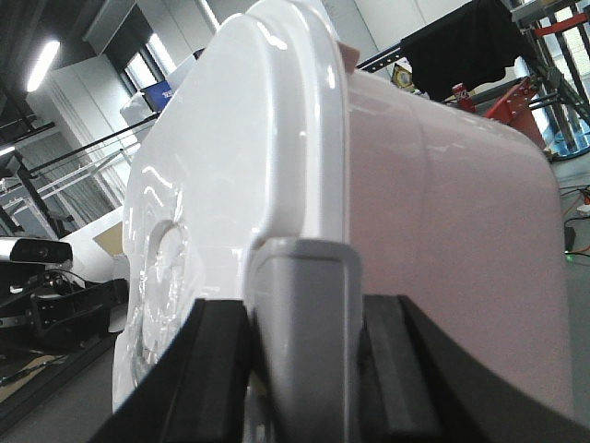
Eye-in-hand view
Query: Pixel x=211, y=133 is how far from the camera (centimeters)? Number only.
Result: 14.2
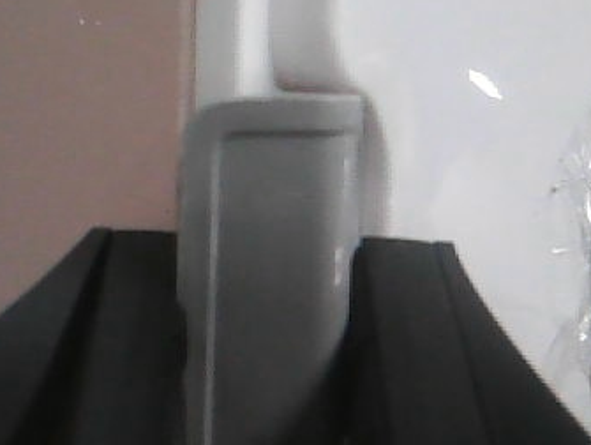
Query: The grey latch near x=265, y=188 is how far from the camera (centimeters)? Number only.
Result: 10.5
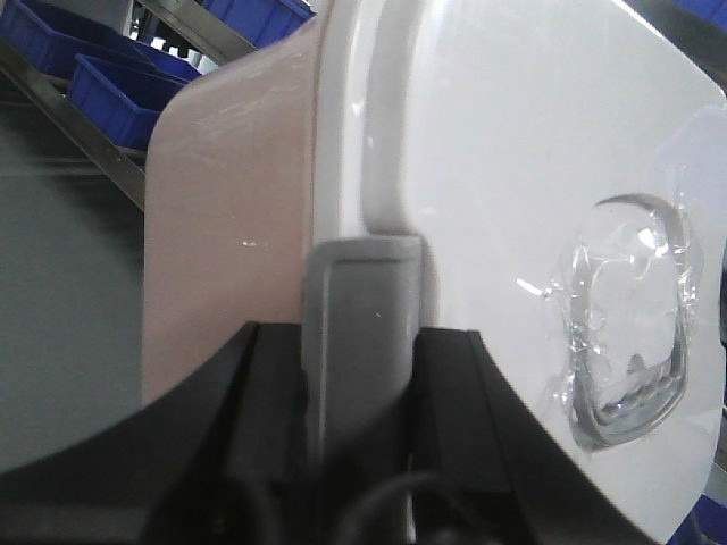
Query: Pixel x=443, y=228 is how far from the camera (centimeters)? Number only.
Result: 13.6
